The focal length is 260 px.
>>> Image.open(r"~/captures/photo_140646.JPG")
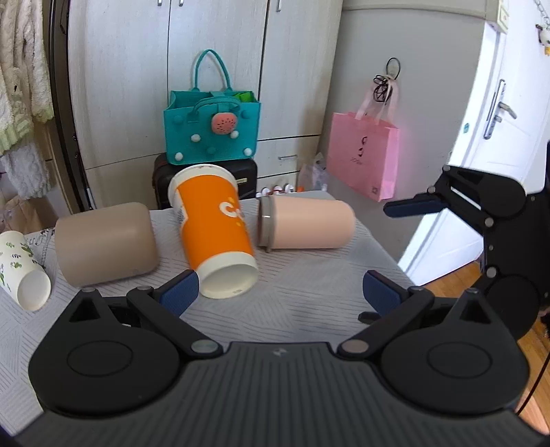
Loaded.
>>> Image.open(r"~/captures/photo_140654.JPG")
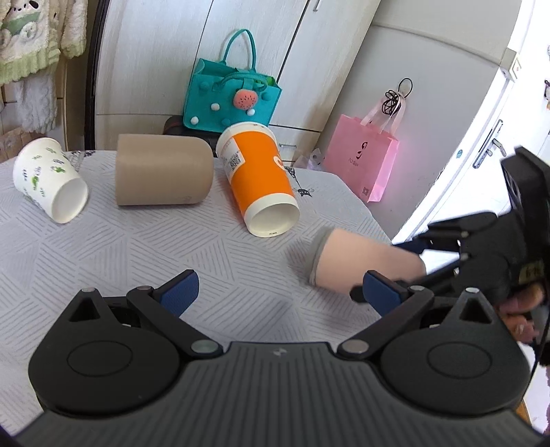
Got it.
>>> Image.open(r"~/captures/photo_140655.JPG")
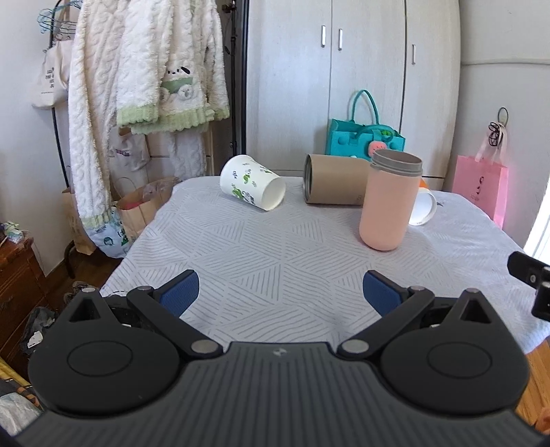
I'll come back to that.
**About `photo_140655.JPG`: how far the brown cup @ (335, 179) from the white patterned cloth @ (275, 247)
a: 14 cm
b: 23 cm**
a: 14 cm

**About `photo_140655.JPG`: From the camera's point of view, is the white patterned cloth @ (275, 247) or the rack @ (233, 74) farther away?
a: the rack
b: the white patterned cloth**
a: the rack

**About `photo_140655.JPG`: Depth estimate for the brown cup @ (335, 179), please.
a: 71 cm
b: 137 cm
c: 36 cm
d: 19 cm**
c: 36 cm

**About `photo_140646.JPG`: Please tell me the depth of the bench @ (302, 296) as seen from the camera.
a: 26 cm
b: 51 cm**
a: 26 cm

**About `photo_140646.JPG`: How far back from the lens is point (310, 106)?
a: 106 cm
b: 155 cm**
a: 106 cm

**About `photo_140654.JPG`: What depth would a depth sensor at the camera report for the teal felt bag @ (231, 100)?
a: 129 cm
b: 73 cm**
b: 73 cm

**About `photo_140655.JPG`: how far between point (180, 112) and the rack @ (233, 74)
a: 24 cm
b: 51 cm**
b: 51 cm

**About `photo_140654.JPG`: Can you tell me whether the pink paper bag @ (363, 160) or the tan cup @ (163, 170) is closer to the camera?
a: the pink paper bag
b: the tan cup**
b: the tan cup

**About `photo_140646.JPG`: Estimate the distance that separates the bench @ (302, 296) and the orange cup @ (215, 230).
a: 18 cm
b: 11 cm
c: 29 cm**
b: 11 cm

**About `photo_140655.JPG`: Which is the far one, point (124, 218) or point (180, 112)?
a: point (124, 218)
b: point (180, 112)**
a: point (124, 218)

